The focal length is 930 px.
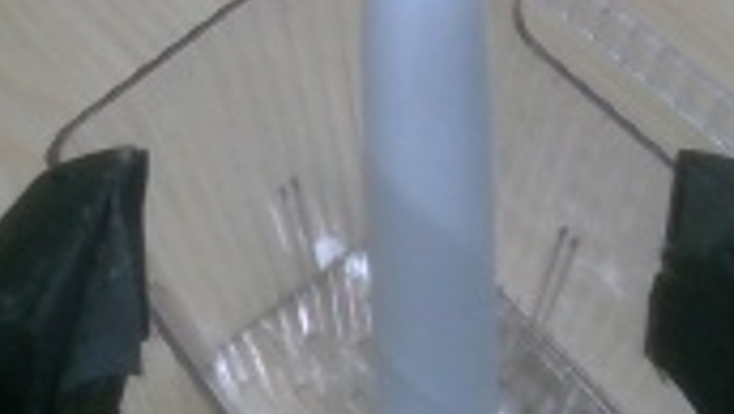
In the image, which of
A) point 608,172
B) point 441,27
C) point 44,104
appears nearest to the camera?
point 441,27

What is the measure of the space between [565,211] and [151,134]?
0.090m

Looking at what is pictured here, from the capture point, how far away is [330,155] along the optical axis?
0.717 ft

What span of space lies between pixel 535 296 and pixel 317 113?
0.252ft

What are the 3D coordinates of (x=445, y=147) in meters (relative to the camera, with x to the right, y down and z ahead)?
(0.014, -0.011, 0.166)

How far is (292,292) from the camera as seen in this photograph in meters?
0.253

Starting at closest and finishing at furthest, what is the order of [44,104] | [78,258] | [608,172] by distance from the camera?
[78,258] → [608,172] → [44,104]

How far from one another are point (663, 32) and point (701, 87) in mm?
154

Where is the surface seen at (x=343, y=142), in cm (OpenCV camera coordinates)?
(-0.6, -1.5, 21.8)

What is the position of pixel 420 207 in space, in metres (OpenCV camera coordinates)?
(0.009, 0.000, 0.167)

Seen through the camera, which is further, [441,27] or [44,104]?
[44,104]

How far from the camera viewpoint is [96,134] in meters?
0.166

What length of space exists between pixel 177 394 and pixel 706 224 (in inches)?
7.13

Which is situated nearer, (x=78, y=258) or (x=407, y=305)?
(x=78, y=258)

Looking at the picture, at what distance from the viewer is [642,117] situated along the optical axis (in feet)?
0.563

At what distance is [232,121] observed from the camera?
189mm

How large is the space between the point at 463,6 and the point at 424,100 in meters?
0.018

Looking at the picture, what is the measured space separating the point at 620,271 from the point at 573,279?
0.018 metres

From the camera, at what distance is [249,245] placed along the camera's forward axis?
0.732 ft

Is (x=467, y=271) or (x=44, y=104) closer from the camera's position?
(x=467, y=271)

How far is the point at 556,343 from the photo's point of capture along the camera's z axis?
0.245m

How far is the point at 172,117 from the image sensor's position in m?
0.177

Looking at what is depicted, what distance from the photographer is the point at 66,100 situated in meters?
0.291
